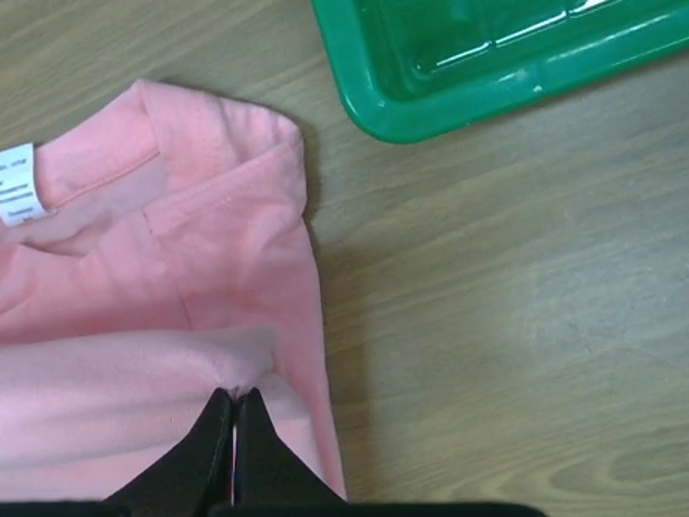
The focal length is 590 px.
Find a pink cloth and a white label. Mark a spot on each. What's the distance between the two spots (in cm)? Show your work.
Pink cloth: at (172, 194), depth: about 23.8 cm
White label: at (20, 206), depth: about 26.1 cm
Gap across the image: about 7.2 cm
Depth gap = 26.1 - 23.8 = 2.3 cm
Total distance = sqrt(gap across the image^2 + depth gap^2) = sqrt(7.2^2 + 2.3^2) = 7.6 cm
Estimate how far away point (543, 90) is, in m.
0.15
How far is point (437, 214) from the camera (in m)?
0.23
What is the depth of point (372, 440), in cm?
26.4
